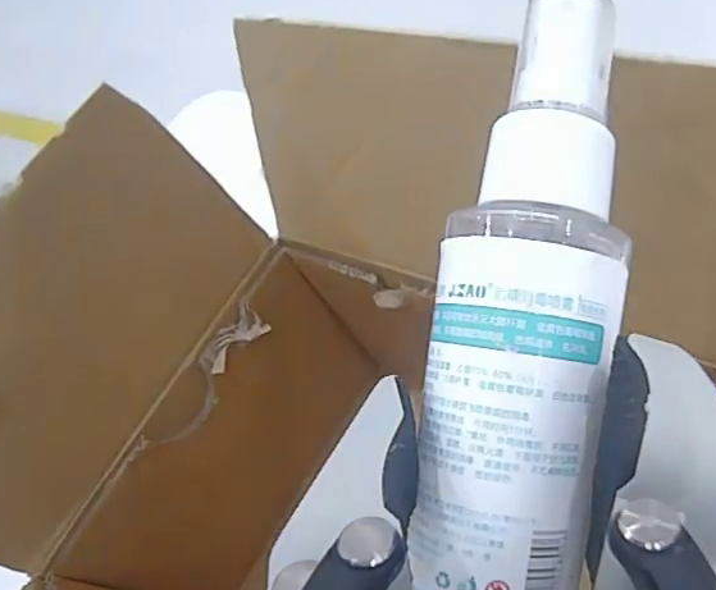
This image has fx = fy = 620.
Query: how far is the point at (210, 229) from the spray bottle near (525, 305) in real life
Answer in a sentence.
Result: The spray bottle near (525, 305) and the point at (210, 229) sit about 29.7cm from each other.
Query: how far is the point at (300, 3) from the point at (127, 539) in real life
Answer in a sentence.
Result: The point at (127, 539) and the point at (300, 3) sit about 213.2cm from each other.
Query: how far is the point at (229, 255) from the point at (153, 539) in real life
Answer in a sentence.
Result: The point at (153, 539) and the point at (229, 255) sit about 17.5cm from each other.
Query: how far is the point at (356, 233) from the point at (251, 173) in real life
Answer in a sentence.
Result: The point at (251, 173) and the point at (356, 233) sit about 41.3cm from each other.
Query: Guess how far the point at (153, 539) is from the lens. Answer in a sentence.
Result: The estimated depth of the point at (153, 539) from the camera is 38.9cm.
